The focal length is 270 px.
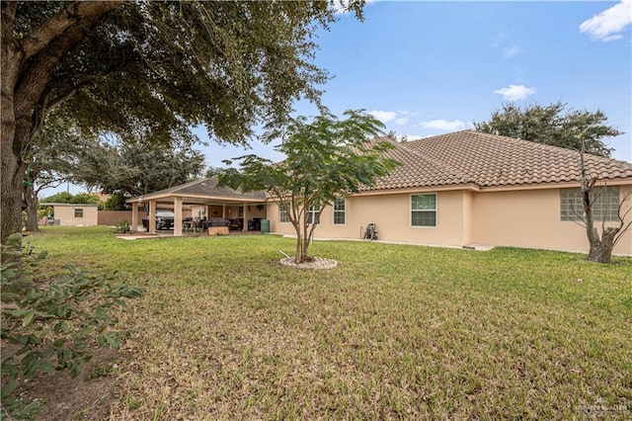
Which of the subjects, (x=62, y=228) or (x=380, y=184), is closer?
(x=380, y=184)

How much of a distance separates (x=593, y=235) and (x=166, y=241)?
15.4 meters

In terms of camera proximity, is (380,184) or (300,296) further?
(380,184)

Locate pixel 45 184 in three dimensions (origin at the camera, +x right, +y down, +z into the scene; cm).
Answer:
(-1940, -188, 1934)

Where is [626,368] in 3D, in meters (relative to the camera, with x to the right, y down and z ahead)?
(3.00, 1.52, 2.60)

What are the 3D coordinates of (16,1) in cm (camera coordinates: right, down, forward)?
(-433, -301, 389)

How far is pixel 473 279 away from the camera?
18.5ft

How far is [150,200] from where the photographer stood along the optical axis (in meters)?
16.7

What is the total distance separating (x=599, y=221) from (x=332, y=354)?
11.2m

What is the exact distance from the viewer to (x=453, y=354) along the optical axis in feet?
9.38

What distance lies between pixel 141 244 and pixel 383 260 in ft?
32.8

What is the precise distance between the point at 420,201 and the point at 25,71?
38.6ft

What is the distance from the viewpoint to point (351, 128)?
6223mm

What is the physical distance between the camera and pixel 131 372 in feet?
8.34

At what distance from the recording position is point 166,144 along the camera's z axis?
8500mm

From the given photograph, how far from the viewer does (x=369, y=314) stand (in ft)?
12.7

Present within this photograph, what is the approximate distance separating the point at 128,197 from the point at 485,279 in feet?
116

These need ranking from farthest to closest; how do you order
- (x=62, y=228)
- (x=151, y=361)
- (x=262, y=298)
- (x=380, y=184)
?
(x=62, y=228) → (x=380, y=184) → (x=262, y=298) → (x=151, y=361)

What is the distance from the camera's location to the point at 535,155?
11.1 metres

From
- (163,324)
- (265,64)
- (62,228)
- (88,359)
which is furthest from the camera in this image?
(62,228)

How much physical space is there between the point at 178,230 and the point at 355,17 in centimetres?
1413

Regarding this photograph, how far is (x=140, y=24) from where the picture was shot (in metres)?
5.29

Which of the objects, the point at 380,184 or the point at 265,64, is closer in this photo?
the point at 265,64
